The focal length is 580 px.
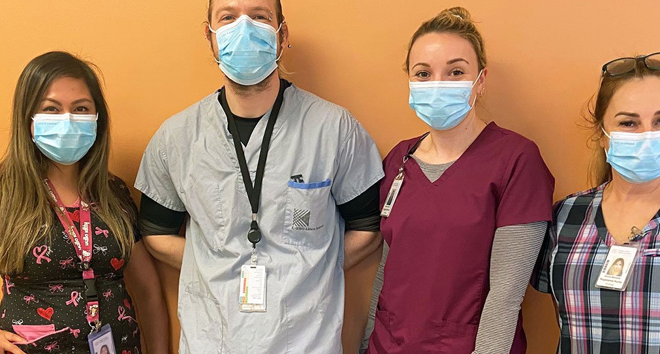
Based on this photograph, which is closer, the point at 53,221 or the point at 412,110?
the point at 53,221

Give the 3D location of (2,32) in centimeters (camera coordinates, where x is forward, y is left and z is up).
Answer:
(208, 117, 52)

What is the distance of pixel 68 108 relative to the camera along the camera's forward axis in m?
1.69

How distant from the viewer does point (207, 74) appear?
2063 millimetres

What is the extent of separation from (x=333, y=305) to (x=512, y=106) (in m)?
0.88

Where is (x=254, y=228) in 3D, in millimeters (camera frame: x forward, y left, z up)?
(1692, 219, -150)

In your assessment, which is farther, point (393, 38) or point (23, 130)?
point (393, 38)

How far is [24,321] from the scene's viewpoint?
1.67m

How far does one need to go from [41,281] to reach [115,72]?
788mm

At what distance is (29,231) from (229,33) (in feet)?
2.61

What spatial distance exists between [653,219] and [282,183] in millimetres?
990

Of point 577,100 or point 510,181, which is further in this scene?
point 577,100

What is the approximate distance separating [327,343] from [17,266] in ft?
2.99

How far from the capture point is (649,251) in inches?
58.0

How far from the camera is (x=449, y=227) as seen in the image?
5.15 feet

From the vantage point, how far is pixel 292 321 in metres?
1.67

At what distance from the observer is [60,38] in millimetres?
2079

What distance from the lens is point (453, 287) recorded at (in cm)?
158

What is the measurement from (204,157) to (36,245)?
1.75 feet

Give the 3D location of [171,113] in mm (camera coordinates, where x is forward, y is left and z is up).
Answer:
(2078, 567, 227)

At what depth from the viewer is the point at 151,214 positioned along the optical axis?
188cm
